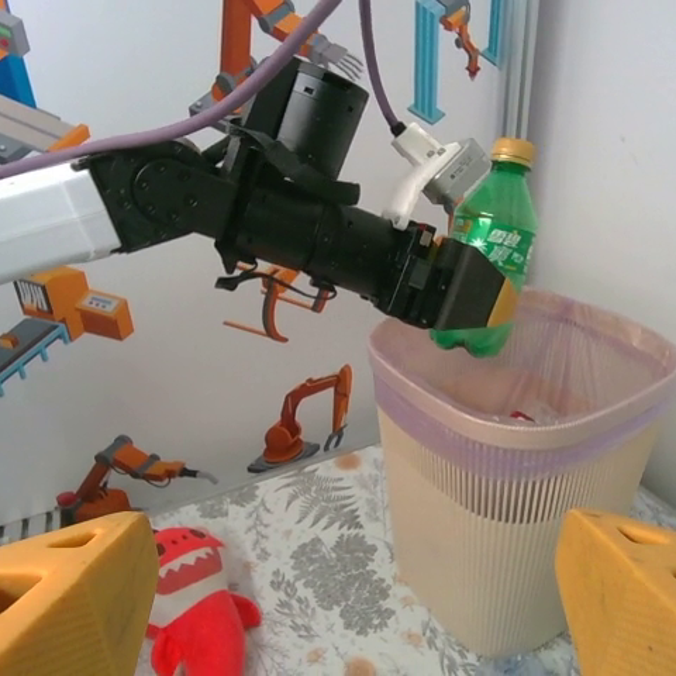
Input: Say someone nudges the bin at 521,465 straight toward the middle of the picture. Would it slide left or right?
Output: left
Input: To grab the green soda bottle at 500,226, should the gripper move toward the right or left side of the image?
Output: right
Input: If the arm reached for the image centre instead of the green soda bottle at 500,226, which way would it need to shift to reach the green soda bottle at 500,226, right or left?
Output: right
